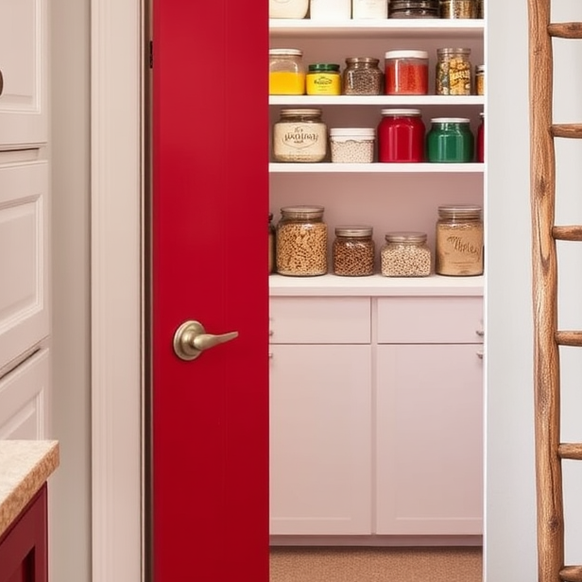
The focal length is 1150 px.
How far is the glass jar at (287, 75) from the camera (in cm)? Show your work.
Opposite edges: (287, 48), (287, 96)
Physical size ≈ 15.9 cm
Apparent size = 96 - 48 = 48 px
Distance = focal length · physical size / apparent size = 1150 · 15.9 / 48 = 380.9 cm
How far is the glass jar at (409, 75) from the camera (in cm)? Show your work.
Opposite edges: (406, 49), (406, 95)
Physical size ≈ 15.4 cm
Apparent size = 95 - 49 = 46 px
Distance = focal length · physical size / apparent size = 1150 · 15.4 / 46 = 385.0 cm
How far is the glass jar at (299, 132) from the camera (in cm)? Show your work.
Opposite edges: (272, 136), (327, 136)
Physical size ≈ 18.3 cm
Apparent size = 327 - 272 = 55 px
Distance = focal length · physical size / apparent size = 1150 · 18.3 / 55 = 382.6 cm
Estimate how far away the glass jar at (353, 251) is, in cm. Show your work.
Opposite edges: (353, 226), (353, 277)
Physical size ≈ 16.9 cm
Apparent size = 277 - 226 = 51 px
Distance = focal length · physical size / apparent size = 1150 · 16.9 / 51 = 381.1 cm
